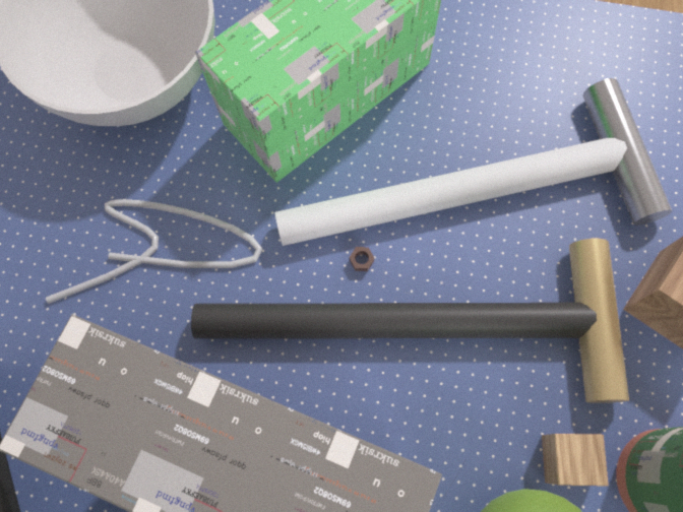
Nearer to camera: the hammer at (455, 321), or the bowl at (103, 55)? hammer
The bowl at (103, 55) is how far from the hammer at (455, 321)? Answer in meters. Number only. 0.353
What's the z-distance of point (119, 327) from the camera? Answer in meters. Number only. 0.457
